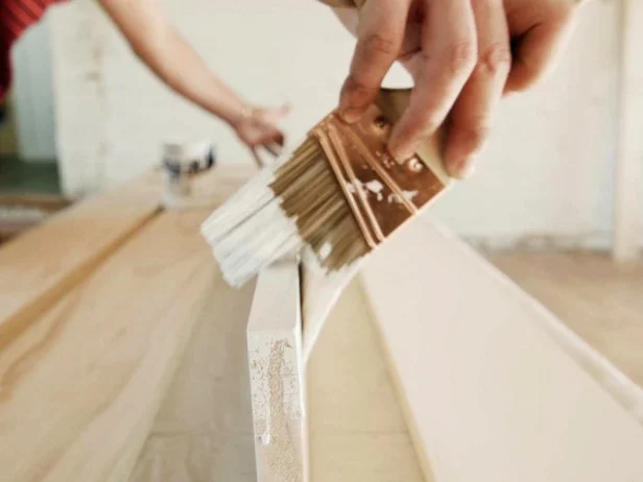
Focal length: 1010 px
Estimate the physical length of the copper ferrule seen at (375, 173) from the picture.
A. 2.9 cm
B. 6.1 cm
B
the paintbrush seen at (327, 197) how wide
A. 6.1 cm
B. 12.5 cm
A
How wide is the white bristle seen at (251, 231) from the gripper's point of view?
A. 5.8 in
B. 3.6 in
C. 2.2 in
C
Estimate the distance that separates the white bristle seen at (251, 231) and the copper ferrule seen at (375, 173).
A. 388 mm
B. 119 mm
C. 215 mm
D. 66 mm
D
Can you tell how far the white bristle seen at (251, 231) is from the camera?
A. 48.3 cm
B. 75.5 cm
A
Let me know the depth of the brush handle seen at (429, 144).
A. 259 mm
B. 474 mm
B
